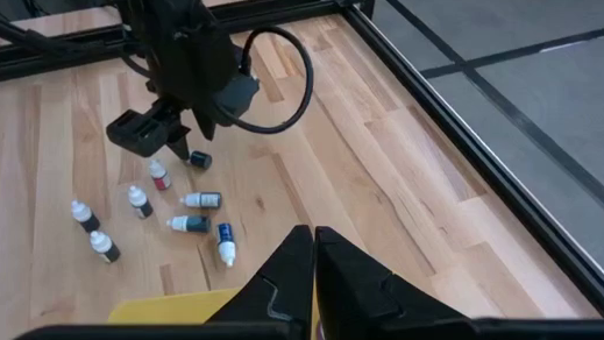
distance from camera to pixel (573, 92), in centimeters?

about 195.6 cm

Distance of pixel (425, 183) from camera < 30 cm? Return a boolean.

false

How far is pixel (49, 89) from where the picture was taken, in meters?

about 0.578 m

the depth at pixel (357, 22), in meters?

about 0.697 m

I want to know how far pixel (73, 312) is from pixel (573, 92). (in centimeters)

about 230.4 cm

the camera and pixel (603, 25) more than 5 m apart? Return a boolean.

false

